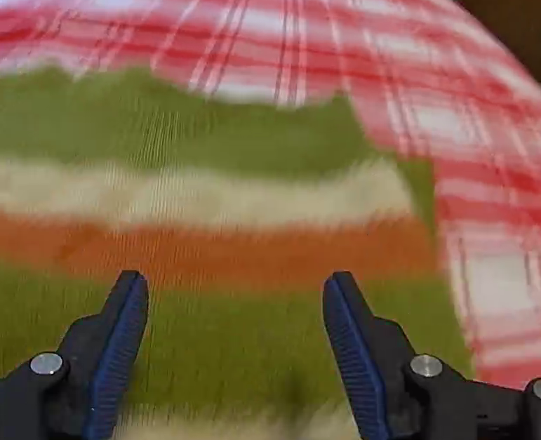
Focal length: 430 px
which is nearer, the spot at pixel (28, 44) or the spot at pixel (504, 119)
spot at pixel (28, 44)
which is nearer, the spot at pixel (330, 436) or the spot at pixel (187, 125)
spot at pixel (330, 436)
which is nearer, the spot at pixel (32, 350) or the spot at pixel (74, 269)
spot at pixel (32, 350)
What's the camera depth reading for the spot at pixel (117, 356)? Use centimeters.
9.0
